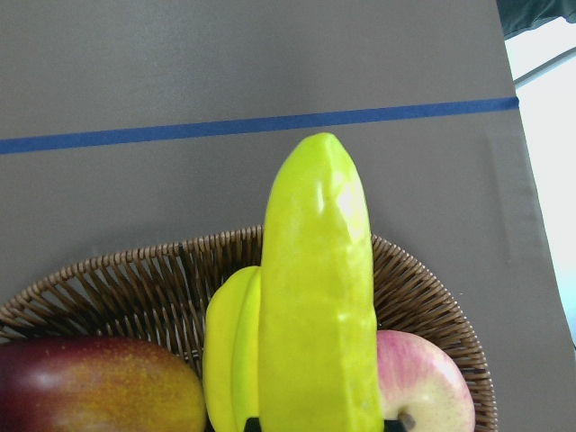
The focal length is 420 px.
* **real distance the spot at pixel (x=322, y=416) to the spot at pixel (x=63, y=75):** 283 mm
* **real distance the spot at pixel (x=533, y=365) to the spot at pixel (x=256, y=416):** 243 mm
* **real distance the spot at pixel (x=327, y=163) to the spot at pixel (x=24, y=418):** 190 mm
